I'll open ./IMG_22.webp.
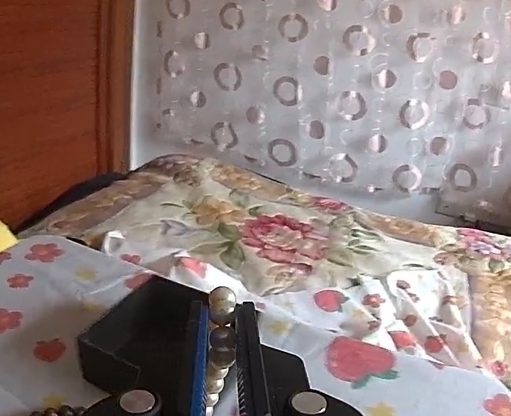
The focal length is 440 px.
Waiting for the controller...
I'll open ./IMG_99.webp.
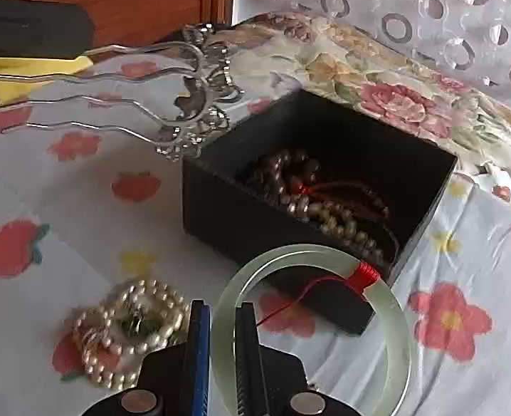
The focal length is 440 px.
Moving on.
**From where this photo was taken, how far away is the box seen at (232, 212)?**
0.24 m

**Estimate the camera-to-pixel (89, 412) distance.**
0.07 m

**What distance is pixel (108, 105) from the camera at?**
0.39 m

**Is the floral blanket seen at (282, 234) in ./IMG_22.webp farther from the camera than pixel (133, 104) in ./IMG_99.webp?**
Yes

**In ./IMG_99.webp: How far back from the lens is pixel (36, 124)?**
0.36 m

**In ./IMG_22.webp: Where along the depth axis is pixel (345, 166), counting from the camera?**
2.20 m

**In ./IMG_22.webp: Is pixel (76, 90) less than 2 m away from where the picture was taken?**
Yes

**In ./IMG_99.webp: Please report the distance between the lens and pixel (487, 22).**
1.65 m

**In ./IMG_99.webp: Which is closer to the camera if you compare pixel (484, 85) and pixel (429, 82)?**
Pixel (429, 82)

